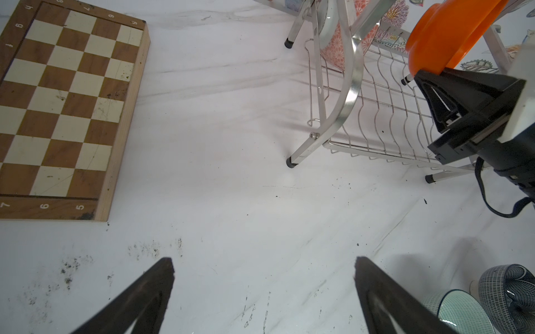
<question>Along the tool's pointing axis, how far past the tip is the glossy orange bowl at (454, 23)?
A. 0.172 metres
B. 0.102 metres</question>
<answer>A. 0.172 metres</answer>
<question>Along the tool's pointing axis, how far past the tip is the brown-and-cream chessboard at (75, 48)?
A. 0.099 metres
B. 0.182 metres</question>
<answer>B. 0.182 metres</answer>
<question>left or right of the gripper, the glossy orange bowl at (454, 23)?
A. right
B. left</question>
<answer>A. right</answer>
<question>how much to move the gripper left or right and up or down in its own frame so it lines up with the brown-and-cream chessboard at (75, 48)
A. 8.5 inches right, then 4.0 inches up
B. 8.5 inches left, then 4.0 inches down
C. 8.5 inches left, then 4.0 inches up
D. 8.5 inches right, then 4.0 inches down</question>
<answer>C. 8.5 inches left, then 4.0 inches up</answer>
